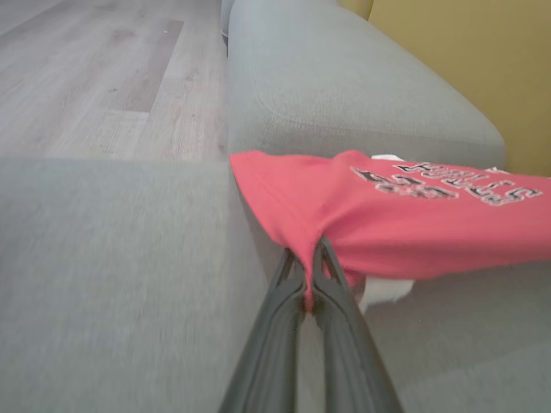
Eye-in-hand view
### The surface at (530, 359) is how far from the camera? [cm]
Its depth is about 15.2 centimetres.

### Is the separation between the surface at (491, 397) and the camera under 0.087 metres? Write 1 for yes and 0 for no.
0

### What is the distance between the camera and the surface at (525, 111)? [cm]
The depth is 55.6 centimetres.

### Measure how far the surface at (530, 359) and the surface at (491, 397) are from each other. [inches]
Best guess: 1.8 inches.

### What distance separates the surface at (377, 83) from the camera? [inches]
Maybe 21.6 inches.

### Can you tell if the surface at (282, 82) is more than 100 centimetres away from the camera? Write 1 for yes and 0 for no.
0

